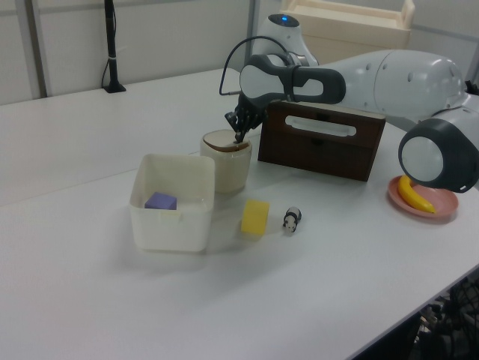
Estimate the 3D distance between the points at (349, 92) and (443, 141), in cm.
20.2
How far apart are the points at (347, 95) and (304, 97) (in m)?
0.082
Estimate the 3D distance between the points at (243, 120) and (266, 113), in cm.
7.0
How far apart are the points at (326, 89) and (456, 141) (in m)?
0.243
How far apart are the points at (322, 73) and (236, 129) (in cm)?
41.2
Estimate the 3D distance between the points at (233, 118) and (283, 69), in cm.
31.0
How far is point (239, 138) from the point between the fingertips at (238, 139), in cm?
1.5
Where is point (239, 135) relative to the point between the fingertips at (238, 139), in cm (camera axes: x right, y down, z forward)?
0.4, -0.8, -2.2
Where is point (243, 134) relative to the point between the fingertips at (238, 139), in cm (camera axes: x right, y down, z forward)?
1.4, -1.0, -2.3
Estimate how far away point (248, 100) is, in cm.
109.2
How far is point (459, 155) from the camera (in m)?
0.626
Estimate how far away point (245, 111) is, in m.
1.132
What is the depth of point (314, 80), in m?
0.805
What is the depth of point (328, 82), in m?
0.786
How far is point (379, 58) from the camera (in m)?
0.755
